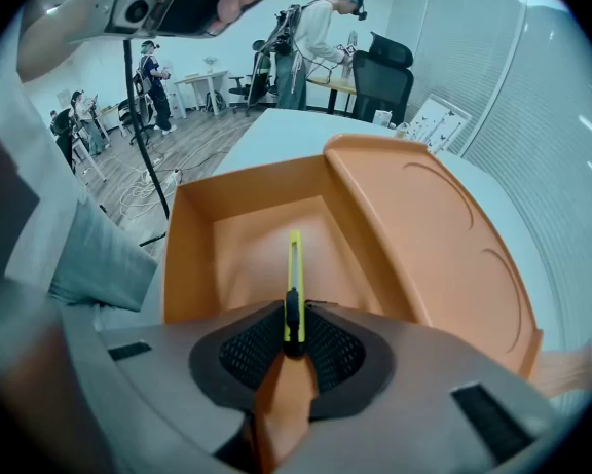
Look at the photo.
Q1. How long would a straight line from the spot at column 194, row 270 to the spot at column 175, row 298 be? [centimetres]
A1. 3.3cm.

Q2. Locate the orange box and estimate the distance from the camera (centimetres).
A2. column 185, row 262, 9.5cm

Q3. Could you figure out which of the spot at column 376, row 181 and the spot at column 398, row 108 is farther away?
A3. The spot at column 398, row 108.

